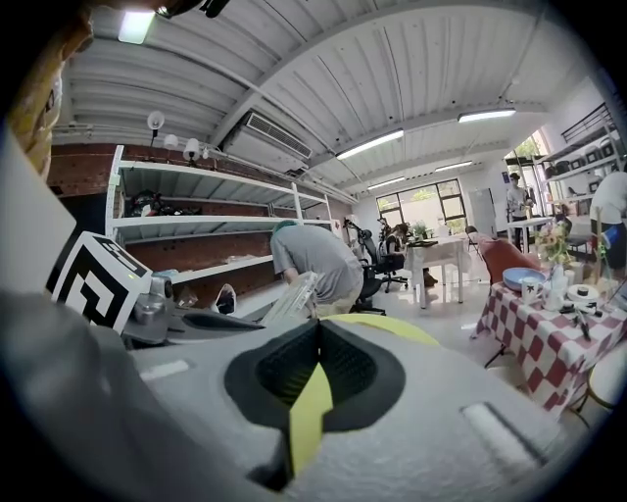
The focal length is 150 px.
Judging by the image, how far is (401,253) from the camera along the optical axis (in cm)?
237.4

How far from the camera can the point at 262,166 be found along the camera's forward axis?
2.39m

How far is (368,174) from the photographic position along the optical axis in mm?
4362

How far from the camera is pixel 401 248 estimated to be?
8.244ft

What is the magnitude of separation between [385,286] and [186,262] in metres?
3.21

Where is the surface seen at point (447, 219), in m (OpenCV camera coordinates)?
(5.012, -1.077, 4.528)

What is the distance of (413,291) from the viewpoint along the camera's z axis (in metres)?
2.19

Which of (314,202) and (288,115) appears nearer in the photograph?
(288,115)

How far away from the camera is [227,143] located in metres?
1.68

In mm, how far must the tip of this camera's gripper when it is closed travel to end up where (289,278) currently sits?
761

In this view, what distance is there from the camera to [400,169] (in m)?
3.84

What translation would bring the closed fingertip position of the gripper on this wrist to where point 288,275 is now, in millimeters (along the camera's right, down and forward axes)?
(-151, 107, 738)

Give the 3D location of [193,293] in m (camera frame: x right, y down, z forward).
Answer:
(-1.018, 0.386, 1.004)

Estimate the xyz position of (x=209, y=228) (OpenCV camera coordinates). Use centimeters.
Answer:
(-115.6, -20.0, 140.5)

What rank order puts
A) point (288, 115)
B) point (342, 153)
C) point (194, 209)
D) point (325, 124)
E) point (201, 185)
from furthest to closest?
point (342, 153) → point (325, 124) → point (288, 115) → point (201, 185) → point (194, 209)

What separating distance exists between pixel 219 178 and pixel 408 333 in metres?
1.78

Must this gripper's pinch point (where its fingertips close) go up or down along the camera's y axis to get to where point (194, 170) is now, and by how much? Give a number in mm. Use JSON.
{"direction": "up", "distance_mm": 724}

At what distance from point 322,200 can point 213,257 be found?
2.09 m

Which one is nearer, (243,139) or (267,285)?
(243,139)

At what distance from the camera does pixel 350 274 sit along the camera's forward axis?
789mm

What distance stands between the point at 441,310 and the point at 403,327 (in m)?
1.70

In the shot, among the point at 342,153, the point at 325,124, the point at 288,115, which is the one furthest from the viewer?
the point at 342,153

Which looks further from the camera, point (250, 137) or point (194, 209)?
point (250, 137)

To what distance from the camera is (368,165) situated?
3839mm

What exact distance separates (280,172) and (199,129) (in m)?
1.63

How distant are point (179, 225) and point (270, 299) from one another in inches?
45.25

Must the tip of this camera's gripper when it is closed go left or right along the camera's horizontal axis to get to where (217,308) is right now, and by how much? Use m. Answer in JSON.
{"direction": "left", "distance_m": 0.826}
